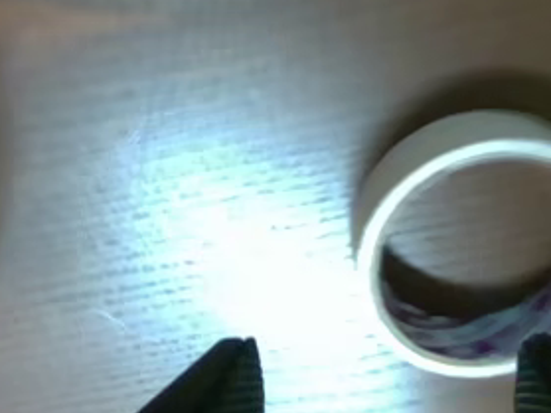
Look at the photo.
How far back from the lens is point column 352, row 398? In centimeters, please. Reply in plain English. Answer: The camera is separated from point column 352, row 398 by 25.3 centimeters.
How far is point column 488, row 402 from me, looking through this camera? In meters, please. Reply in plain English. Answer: Seen from the camera, point column 488, row 402 lies at a depth of 0.253 meters.
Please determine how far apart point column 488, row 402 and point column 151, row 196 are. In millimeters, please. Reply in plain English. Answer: Taking depth into account, point column 488, row 402 and point column 151, row 196 are 154 millimeters apart.
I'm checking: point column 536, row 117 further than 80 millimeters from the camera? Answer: yes
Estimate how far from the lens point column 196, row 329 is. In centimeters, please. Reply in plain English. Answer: Point column 196, row 329 is at a depth of 23.9 centimeters.
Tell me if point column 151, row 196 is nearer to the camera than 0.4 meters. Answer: yes
